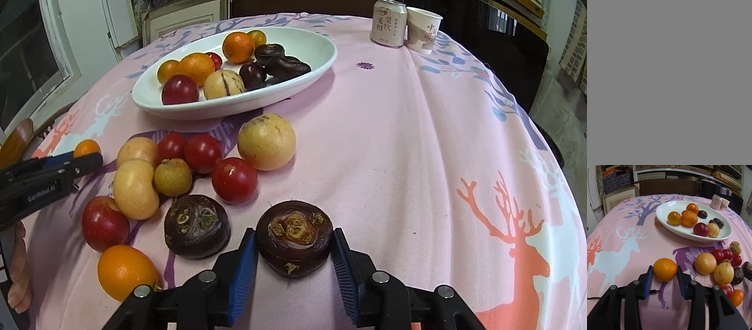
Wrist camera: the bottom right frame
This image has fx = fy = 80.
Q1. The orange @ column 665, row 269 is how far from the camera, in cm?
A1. I'd estimate 10.2 centimetres.

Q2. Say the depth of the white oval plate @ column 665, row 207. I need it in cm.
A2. Its depth is about 26.3 centimetres.

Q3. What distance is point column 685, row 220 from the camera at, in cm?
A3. Its depth is about 19.6 centimetres.

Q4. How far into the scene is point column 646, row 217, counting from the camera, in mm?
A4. Roughly 255 millimetres.

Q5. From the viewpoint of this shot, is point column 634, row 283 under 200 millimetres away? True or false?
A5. true

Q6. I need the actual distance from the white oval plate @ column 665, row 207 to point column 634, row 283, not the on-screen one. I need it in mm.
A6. 271 millimetres or so.

